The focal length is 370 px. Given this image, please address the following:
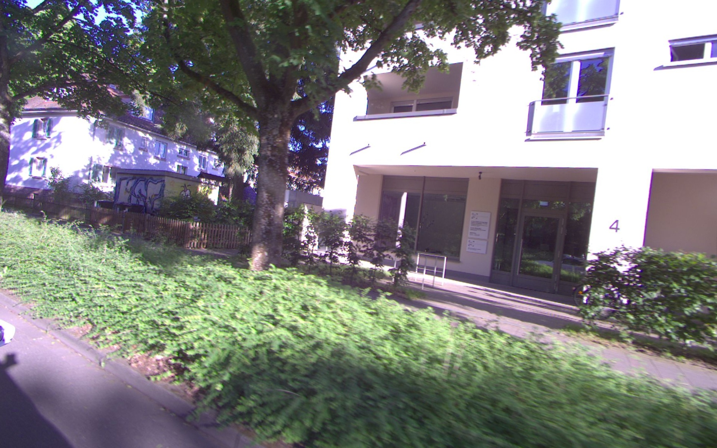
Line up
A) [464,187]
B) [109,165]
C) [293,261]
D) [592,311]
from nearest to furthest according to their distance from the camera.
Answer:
[592,311] → [293,261] → [464,187] → [109,165]

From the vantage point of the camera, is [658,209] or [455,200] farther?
[455,200]

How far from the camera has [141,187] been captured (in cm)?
1866

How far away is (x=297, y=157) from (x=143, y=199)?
8250 millimetres

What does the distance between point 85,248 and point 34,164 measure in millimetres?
28876

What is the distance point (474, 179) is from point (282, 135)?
33.5ft

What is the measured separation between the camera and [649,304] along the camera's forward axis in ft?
18.8

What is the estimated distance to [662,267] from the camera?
572 centimetres

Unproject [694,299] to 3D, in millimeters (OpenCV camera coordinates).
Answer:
(4944, 936, 5444)

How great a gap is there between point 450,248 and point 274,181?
1367cm

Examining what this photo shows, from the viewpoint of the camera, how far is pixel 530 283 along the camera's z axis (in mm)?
12517

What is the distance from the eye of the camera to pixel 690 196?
34.0ft

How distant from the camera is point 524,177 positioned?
12.3 m

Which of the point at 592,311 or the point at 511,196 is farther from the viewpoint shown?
the point at 511,196

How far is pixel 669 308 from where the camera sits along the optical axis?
18.6 ft

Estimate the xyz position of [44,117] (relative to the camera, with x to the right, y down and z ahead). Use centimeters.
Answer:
(-2323, -827, 2716)

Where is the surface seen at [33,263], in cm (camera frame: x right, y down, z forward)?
(-504, 44, 568)

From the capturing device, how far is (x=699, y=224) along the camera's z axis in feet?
33.5

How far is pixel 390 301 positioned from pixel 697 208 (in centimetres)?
941

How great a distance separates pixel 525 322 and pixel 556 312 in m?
2.12

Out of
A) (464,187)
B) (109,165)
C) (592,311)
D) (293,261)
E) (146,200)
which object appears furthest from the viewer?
(109,165)

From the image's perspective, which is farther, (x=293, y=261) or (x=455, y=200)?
(x=455, y=200)

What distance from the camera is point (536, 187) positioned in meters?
12.5
